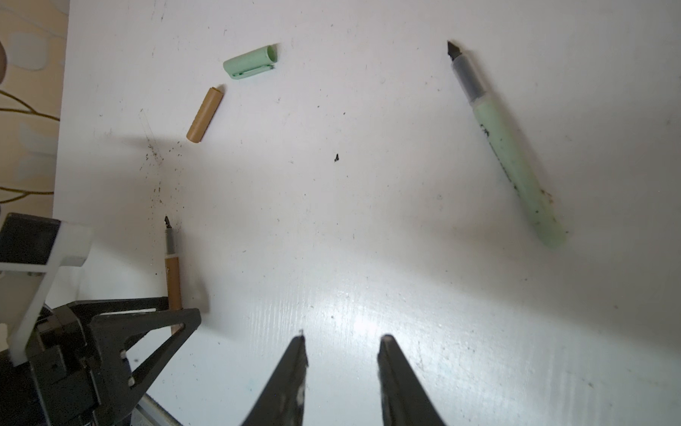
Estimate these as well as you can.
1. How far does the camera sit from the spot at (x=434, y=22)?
160mm.
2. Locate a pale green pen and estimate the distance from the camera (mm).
(x=515, y=158), 134mm
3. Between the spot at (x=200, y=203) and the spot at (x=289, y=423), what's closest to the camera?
The spot at (x=289, y=423).
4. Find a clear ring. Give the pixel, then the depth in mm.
Can't see any clear ring.
